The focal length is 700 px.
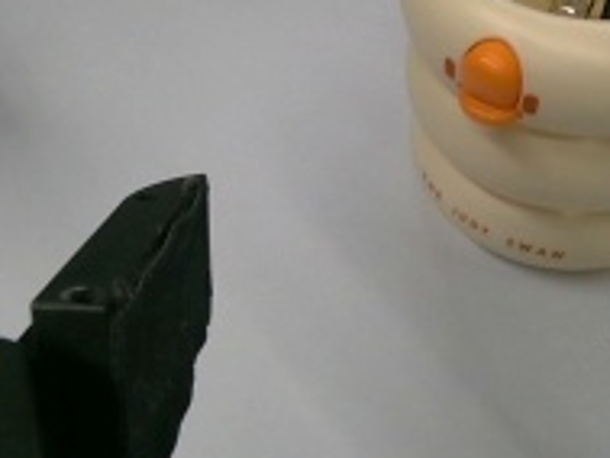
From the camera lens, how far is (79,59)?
325mm

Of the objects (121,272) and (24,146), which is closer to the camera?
(121,272)

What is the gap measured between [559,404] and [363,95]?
0.459 ft

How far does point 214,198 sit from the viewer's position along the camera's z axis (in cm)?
26.6

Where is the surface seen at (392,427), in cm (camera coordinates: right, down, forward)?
(2.6, 5.7, 20.8)

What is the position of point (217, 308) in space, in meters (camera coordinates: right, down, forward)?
(-0.029, 0.026, 0.241)

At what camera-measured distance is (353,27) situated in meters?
0.303

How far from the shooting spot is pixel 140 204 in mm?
92

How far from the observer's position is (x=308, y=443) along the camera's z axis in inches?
8.27

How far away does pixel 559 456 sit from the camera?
0.194 m

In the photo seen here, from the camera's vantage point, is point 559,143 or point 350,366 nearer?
point 559,143

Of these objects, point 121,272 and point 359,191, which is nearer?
point 121,272

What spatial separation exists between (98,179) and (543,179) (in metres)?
0.176

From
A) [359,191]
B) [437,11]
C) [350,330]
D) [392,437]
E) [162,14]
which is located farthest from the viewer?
[162,14]

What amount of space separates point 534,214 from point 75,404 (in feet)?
0.515

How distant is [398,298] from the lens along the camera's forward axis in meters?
0.229

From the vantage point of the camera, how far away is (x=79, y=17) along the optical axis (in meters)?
0.343

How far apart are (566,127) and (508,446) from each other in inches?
3.64

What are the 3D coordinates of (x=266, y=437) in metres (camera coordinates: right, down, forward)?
(-0.011, 0.061, 0.214)

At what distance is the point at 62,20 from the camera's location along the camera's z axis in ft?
1.129

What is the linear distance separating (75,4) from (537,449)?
292 mm

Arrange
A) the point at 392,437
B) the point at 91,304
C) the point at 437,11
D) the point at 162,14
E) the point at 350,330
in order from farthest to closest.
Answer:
the point at 162,14 > the point at 350,330 > the point at 392,437 > the point at 437,11 > the point at 91,304
